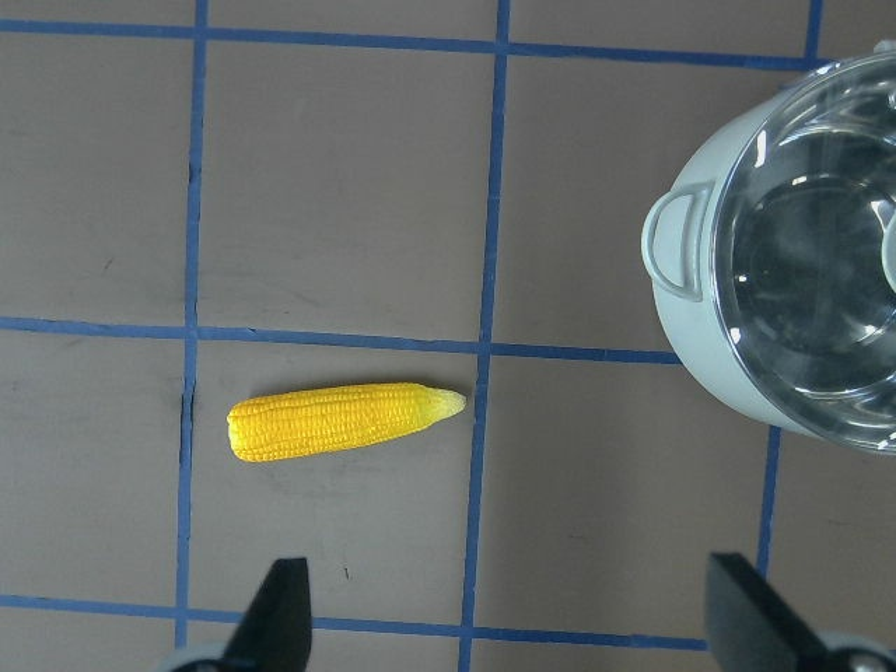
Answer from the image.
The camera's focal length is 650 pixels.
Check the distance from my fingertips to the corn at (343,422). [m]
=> 0.340 m.
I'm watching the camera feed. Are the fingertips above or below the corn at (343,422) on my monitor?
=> Below.
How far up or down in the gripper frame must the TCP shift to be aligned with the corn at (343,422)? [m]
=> Down: 0.040 m.
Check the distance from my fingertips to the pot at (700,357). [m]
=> 0.309 m.
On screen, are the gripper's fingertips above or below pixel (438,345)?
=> Below.
